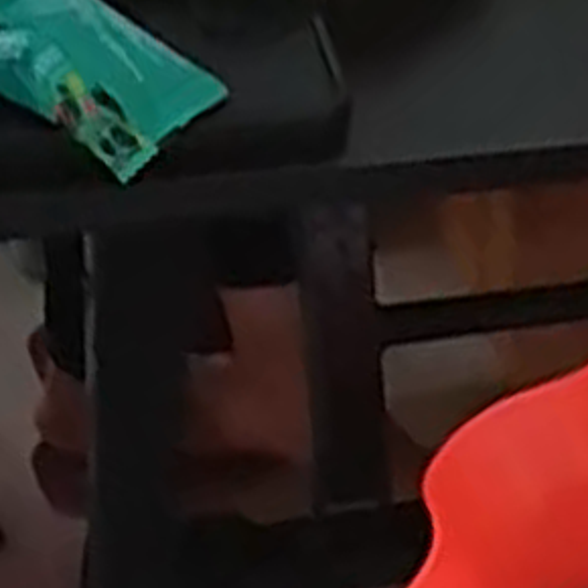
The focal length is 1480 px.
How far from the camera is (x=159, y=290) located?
104.0 centimetres

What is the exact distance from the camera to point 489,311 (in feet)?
1.967

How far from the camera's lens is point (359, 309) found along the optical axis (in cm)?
58.5

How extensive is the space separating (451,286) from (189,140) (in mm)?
221

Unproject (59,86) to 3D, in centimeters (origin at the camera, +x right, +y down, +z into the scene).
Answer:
(-6.0, -5.3, 38.0)

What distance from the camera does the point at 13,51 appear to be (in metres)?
0.387

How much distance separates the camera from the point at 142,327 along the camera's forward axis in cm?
108.2

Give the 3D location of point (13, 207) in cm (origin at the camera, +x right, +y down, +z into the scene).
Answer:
(-7.6, -2.3, 40.2)

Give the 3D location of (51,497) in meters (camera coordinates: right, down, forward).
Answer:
(-0.205, 0.172, 1.237)

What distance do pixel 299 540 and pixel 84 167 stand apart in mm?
261

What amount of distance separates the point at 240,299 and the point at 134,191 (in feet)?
2.130

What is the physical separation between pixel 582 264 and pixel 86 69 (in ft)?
0.934

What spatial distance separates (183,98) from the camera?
0.398 m

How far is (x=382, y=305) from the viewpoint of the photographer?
587 millimetres

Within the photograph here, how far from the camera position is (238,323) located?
3.548 feet

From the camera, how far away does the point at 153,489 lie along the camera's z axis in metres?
1.223

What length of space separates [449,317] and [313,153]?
18.6 centimetres
